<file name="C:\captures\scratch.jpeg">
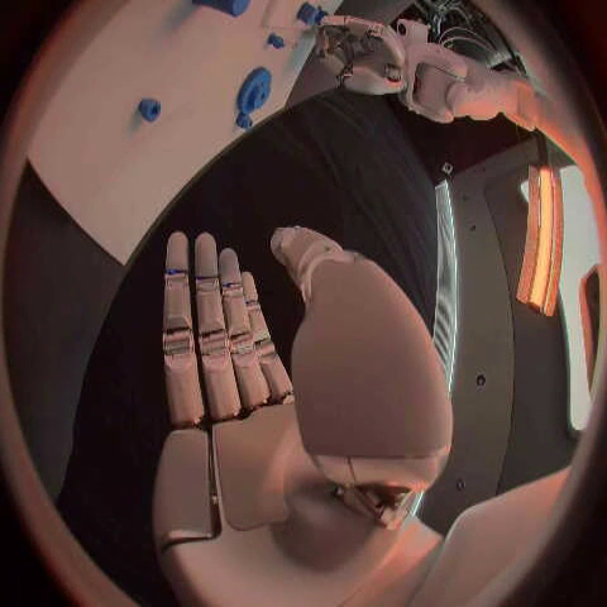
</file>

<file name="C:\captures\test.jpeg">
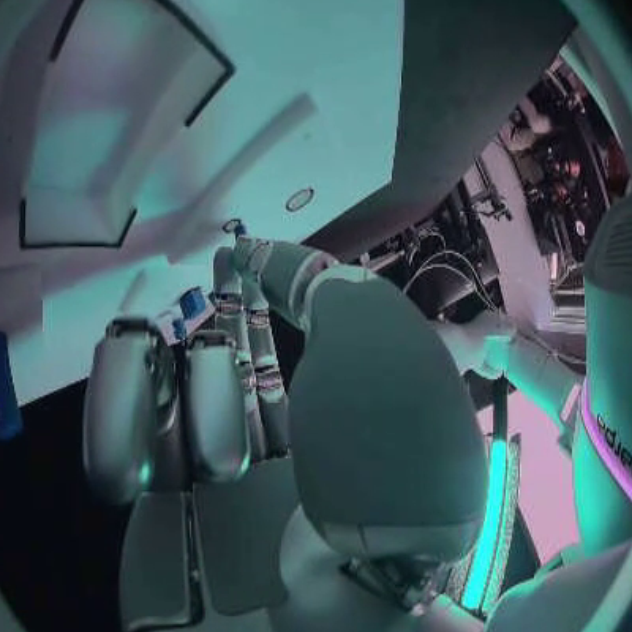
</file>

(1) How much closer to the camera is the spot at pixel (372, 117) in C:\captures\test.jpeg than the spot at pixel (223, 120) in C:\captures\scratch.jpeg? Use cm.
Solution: 5.5 cm
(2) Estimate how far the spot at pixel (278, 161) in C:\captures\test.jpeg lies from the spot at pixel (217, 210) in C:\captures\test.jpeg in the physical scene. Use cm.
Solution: 4.1 cm
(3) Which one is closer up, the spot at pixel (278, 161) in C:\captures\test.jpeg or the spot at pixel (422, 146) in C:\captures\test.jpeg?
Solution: the spot at pixel (278, 161) in C:\captures\test.jpeg
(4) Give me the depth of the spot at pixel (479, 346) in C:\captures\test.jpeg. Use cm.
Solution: 38.7 cm
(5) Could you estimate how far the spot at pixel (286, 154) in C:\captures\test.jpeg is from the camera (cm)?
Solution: 10.0 cm
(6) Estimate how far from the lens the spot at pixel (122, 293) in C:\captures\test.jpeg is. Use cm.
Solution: 10.9 cm
